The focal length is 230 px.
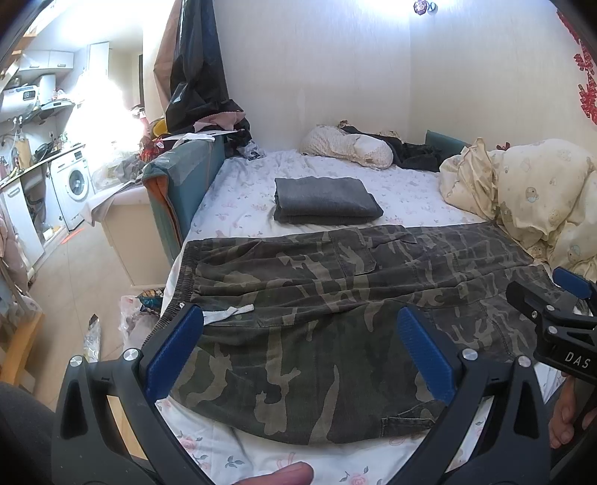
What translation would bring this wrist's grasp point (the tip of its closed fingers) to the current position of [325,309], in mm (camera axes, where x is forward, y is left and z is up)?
(210, -40, -73)

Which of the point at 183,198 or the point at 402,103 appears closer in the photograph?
the point at 183,198

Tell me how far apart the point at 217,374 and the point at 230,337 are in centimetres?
6.0

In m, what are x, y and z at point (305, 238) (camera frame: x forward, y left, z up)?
(0.530, -0.013, 0.004)

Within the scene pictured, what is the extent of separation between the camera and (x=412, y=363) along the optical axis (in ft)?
0.874

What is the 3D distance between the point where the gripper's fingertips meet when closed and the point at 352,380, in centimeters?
20.9

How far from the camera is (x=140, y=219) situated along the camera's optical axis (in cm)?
65.5

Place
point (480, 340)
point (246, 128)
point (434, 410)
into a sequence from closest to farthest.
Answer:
1. point (434, 410)
2. point (480, 340)
3. point (246, 128)

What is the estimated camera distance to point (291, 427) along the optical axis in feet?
0.659

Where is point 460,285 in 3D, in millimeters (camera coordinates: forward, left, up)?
(376, -326, -92)

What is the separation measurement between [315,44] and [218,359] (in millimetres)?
1857

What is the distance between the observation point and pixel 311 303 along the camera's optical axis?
36.9 centimetres

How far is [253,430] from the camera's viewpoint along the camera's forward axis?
0.194 meters

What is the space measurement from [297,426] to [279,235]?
1.426 feet

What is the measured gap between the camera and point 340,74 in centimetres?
137.7

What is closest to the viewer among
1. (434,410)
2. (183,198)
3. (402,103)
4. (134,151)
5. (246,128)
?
(434,410)

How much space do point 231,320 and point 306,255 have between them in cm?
22.4

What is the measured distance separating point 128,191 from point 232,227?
408mm

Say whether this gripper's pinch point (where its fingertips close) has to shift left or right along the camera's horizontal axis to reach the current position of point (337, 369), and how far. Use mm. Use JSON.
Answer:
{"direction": "right", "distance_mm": 52}

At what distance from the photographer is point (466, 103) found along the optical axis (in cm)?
97.4

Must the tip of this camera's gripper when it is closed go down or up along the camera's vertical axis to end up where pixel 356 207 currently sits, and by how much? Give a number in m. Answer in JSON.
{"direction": "up", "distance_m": 0.119}

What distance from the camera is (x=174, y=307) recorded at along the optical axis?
1.069 ft

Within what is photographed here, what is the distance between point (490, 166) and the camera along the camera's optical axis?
60.9cm

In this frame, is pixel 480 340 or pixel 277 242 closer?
pixel 480 340

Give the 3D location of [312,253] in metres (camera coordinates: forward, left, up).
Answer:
(0.503, -0.030, -0.029)

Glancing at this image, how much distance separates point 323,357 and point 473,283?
0.357 metres

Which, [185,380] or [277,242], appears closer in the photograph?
[185,380]
